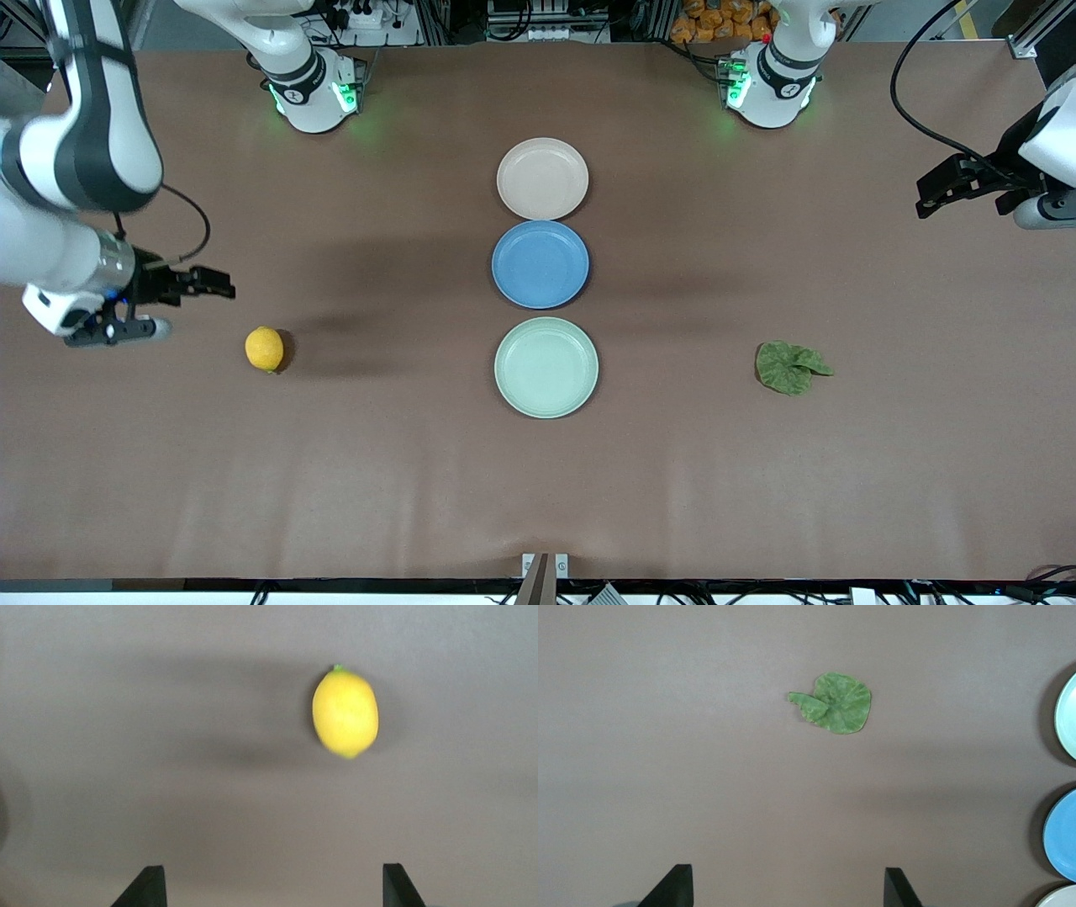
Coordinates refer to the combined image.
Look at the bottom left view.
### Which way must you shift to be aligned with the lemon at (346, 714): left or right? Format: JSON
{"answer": "right"}

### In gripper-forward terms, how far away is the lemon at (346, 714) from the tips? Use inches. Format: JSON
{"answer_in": 6}

